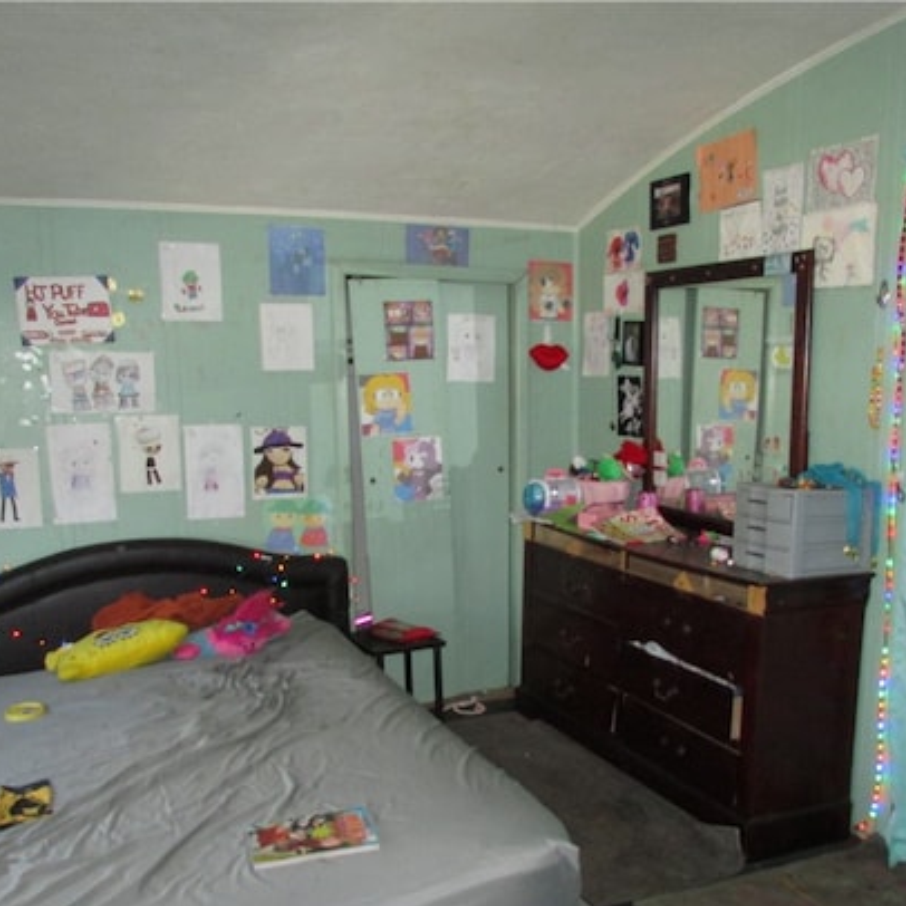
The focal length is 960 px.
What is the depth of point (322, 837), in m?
2.160
